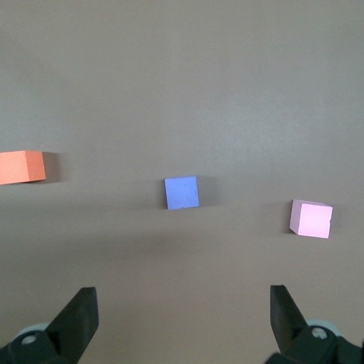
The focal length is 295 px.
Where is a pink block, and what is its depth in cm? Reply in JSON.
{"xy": [312, 218], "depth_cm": 56.0}
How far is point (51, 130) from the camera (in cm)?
60.6
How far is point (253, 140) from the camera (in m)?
0.604
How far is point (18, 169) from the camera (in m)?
0.553
